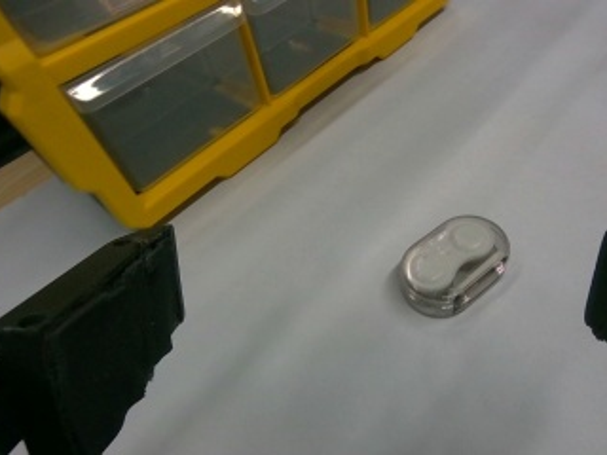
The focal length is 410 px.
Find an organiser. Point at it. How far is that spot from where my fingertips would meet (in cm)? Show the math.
Where the fingertips would meet: at (380, 255), depth ≈ 11.4 cm
Organiser: at (162, 99), depth ≈ 24.8 cm
Ahead = object depth − fingertip depth = 24.8 − 11.4 = 13.4 cm
Right of the fingertips ≈ -12.0 cm
Down from the fingertips ≈ -8.5 cm
Total distance = √(ahead² + right² + down²) = √(13.4² + (-12.0)² + (-8.5)²) = 19.9 cm
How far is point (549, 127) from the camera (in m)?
0.301
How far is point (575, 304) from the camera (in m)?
0.213
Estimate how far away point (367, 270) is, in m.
0.241
